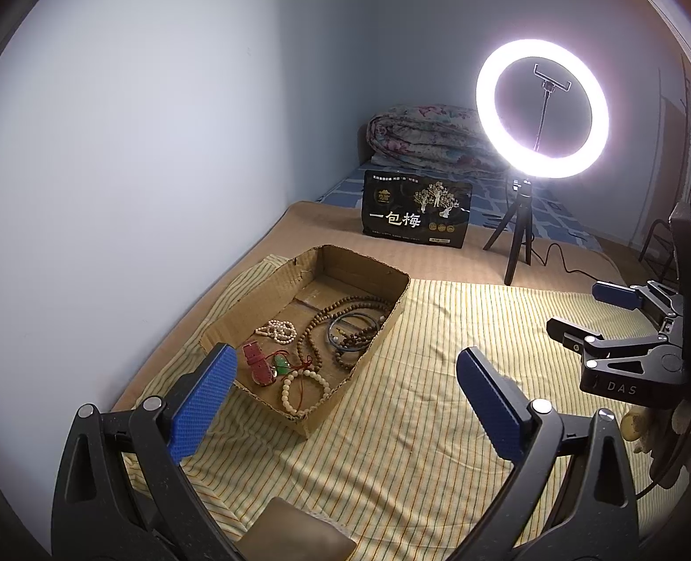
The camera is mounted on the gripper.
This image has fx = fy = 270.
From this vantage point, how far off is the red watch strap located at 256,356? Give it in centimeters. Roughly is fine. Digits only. 27
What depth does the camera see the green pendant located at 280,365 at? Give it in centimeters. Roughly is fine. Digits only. 32
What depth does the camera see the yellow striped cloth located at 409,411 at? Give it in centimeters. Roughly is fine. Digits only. 28
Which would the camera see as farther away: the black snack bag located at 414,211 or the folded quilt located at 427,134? folded quilt
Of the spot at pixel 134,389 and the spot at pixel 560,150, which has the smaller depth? spot at pixel 134,389
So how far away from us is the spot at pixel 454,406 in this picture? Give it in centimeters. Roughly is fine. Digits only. 28
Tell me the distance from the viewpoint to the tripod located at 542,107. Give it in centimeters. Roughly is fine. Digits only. 30
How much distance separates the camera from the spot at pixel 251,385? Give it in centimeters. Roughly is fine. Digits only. 30
